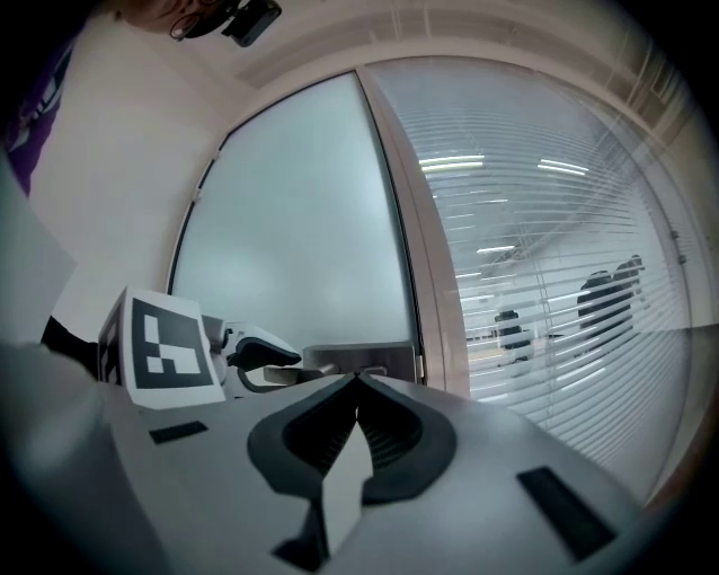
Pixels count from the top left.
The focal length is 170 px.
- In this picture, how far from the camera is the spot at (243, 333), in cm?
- 15.8cm
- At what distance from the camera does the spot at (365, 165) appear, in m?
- 0.326m
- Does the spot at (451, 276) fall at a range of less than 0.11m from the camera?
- nope
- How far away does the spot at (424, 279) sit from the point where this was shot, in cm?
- 22.3cm
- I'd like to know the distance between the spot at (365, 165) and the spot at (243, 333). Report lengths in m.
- 0.383m
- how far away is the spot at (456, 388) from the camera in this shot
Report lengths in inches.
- 7.1in
